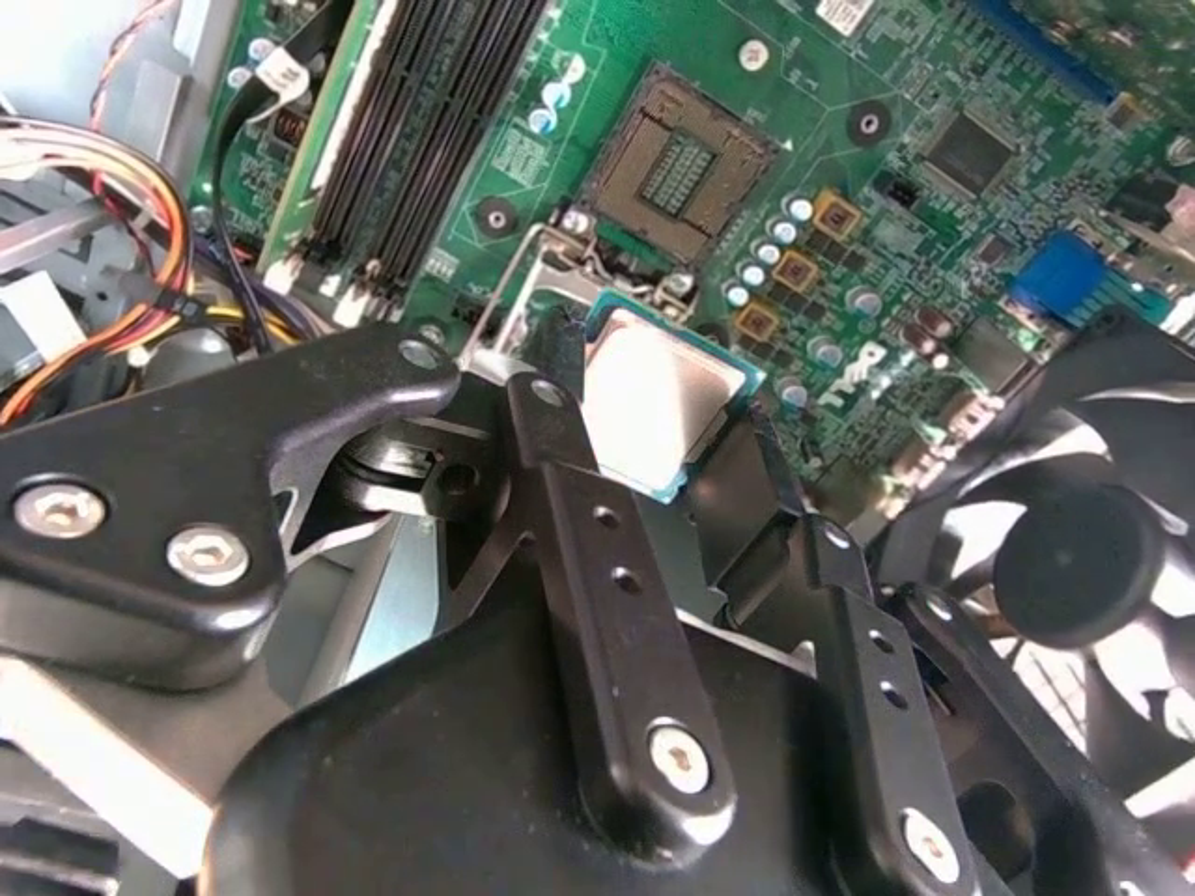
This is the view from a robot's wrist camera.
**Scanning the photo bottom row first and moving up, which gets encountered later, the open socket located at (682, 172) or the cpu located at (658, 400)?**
the open socket

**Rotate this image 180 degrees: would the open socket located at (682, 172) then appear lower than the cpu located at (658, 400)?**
yes

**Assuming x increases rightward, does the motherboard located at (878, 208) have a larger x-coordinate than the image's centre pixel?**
yes

